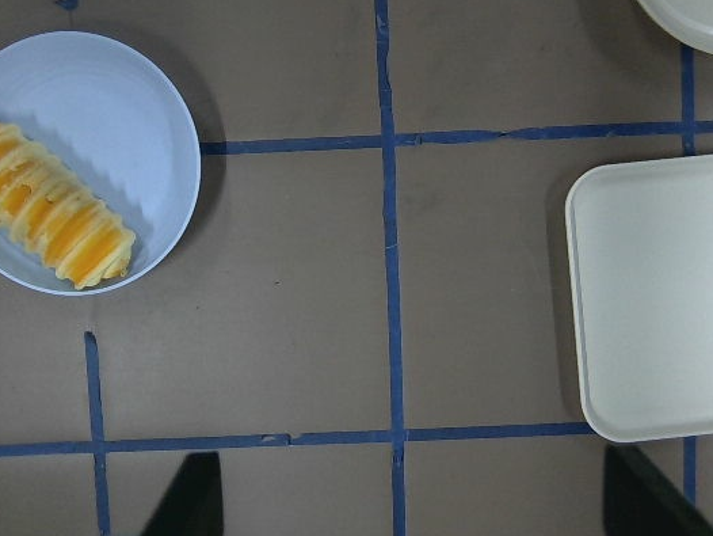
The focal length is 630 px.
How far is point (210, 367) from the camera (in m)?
0.514
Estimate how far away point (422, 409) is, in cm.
51.4
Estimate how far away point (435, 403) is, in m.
0.514
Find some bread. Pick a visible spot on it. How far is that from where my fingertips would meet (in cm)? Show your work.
Where the fingertips would meet: at (408, 462), depth ~ 16.0 cm
Bread: at (11, 179), depth ~ 46.0 cm
Ahead = object depth - fingertip depth = 46.0 - 16.0 = 30.0 cm
Right of the fingertips ~ -26.8 cm
Down from the fingertips ~ -9.8 cm
Straight-line distance = sqrt(ahead**2 + right**2 + down**2) = sqrt(30.0**2 + (-26.8)**2 + (-9.8)**2) = 41.4 cm
